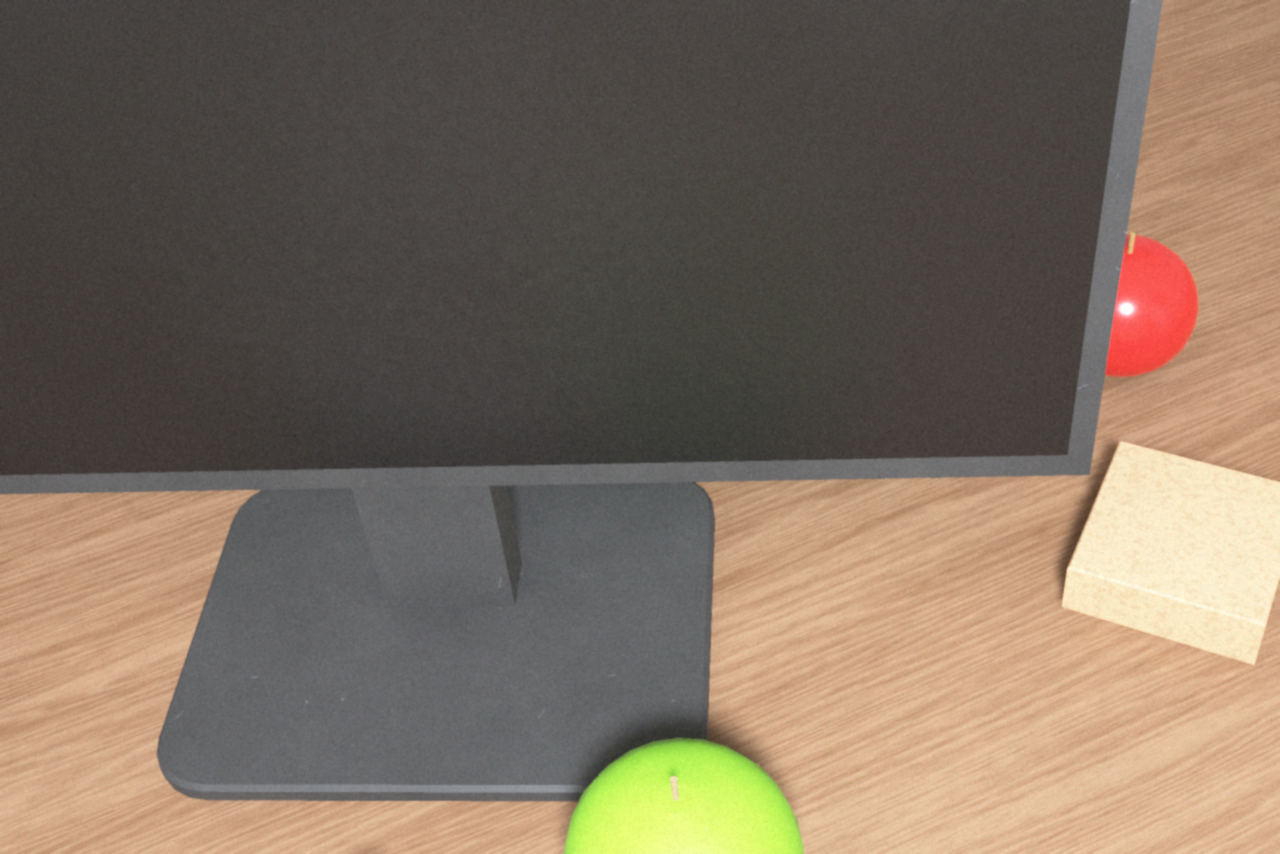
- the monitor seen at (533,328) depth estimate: 0.545 meters
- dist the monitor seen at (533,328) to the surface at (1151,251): 0.324 meters
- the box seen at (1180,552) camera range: 0.635 meters
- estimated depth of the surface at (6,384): 0.579 meters
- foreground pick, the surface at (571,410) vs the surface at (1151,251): The surface at (571,410)
